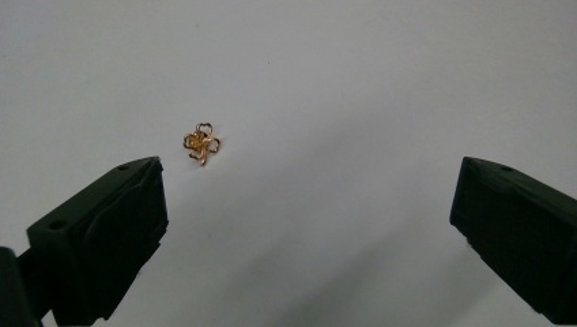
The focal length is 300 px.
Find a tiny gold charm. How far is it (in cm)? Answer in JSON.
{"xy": [200, 143], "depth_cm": 15.2}
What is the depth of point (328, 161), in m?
0.148
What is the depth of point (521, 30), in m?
0.172
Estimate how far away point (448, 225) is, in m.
0.130
